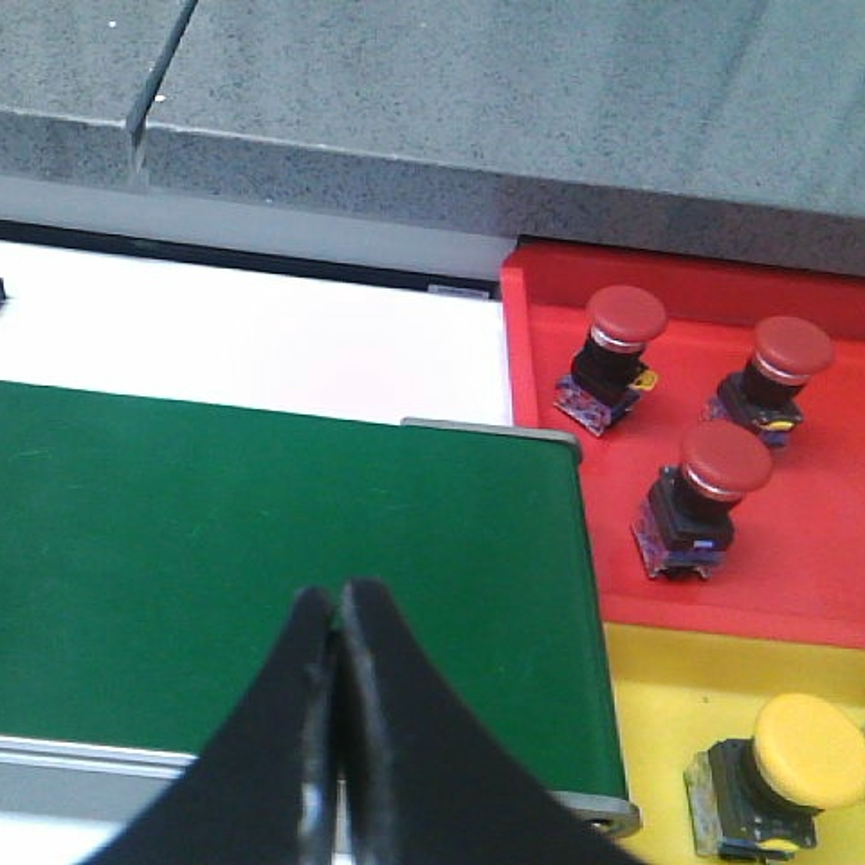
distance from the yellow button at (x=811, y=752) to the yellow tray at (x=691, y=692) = 92mm
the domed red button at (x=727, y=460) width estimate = 35mm
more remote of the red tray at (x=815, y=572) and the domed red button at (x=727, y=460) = The red tray
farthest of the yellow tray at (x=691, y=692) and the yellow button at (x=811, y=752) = The yellow tray
